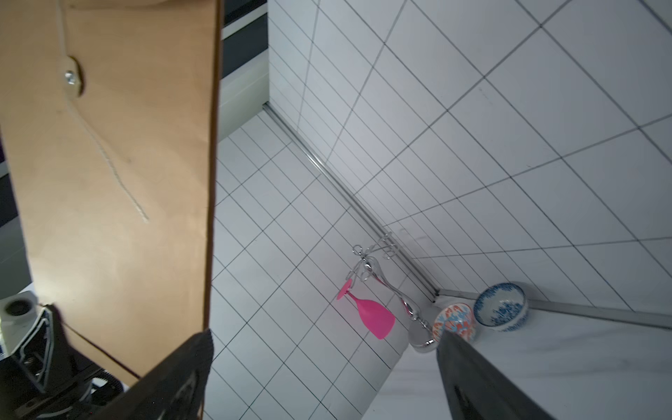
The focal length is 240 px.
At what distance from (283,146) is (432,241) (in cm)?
62.3

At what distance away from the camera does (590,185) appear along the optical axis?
329 millimetres

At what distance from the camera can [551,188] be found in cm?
37.0

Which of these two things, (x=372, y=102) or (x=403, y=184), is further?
(x=403, y=184)

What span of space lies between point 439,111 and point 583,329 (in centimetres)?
46.3

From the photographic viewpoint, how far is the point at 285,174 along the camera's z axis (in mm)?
898

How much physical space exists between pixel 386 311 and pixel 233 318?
48.2 centimetres

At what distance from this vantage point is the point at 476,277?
676mm

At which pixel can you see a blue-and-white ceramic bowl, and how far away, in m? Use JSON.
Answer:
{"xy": [502, 307], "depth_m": 0.579}

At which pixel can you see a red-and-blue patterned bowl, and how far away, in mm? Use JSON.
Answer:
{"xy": [454, 322], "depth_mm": 661}

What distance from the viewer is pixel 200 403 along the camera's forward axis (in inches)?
3.37

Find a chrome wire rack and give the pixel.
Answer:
[371, 265]

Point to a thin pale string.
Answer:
(115, 174)

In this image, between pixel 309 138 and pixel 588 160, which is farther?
pixel 309 138

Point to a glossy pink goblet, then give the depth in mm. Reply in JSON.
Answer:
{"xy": [371, 316], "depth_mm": 707}

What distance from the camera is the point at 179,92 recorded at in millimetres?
135

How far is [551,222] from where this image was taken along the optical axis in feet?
1.34

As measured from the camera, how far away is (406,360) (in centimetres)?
74.1

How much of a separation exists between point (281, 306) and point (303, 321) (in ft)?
0.30

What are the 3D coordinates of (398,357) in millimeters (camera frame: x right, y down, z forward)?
(257, 494, 839)

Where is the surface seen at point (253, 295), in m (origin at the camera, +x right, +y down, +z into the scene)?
(-0.242, 0.263, 0.777)

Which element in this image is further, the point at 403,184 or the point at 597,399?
the point at 403,184
